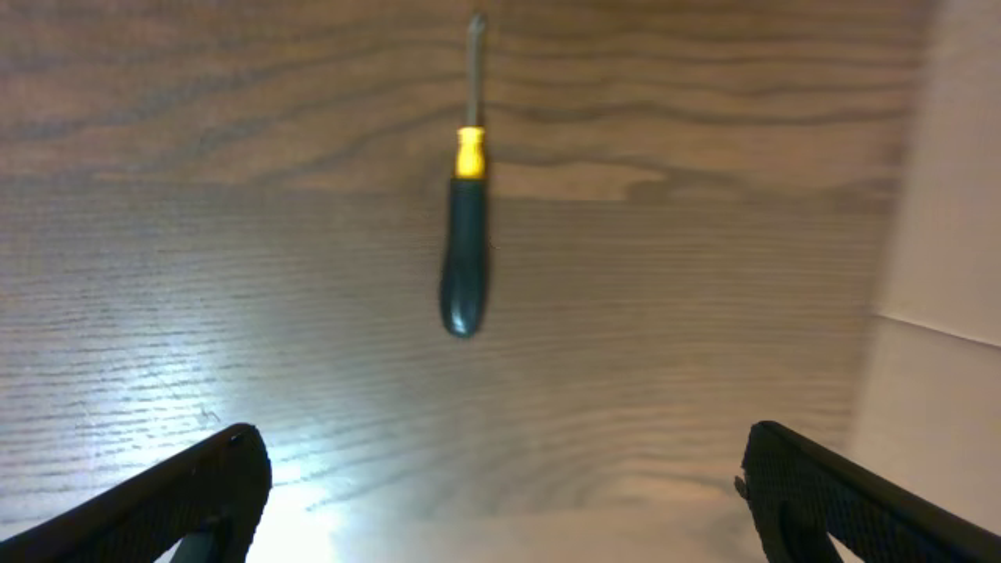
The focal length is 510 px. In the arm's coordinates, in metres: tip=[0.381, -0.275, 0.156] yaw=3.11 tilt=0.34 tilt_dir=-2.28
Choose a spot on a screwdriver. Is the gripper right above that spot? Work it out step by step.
Screwdriver: pixel (463, 271)
Where the gripper would land: (425, 295)
Gap right in the image ≈ 0.017 m
Gap up in the image ≈ 0.014 m
Image right, in the arm's axes = (cos(yaw), sin(yaw)) = (cos(3.11), sin(3.11)) = (-1.000, 0.032)
Image up, in the arm's axes = (-sin(yaw), cos(yaw)) = (-0.032, -1.000)
Move = gap right × image right + gap up × image up = 0.017 × (-1.000, 0.032) + 0.014 × (-0.032, -1.000) = (-0.017, -0.013) m
Target = tip + move = (0.381, -0.275) + (-0.017, -0.013) = (0.364, -0.288) m
Distance to move = √((-0.017)² + (-0.013)²) = 0.021 m
Lined up (within 0.02 m)? 0.021 ≥ 0.02, so no
